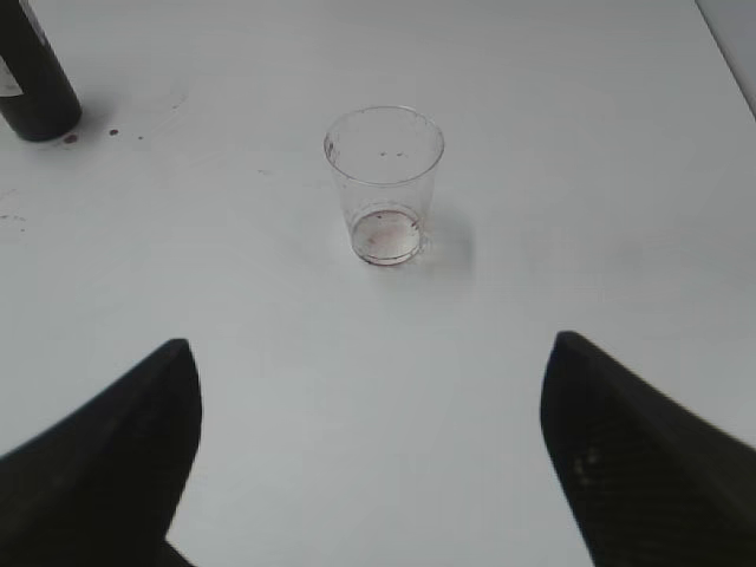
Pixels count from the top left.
[request] Sweeping the cup seen at (384, 150) farther from the dark green wine bottle seen at (40, 106): fingers go on which side of the cup seen at (384, 150), right or left, in the camera view?
A: right
B: left
[reply] B: left
[request] If the camera photo were rotated 180 degrees, which side of the cup seen at (384, 150) would the dark green wine bottle seen at (40, 106) appear on: right or left?
A: left
B: right
[reply] B: right
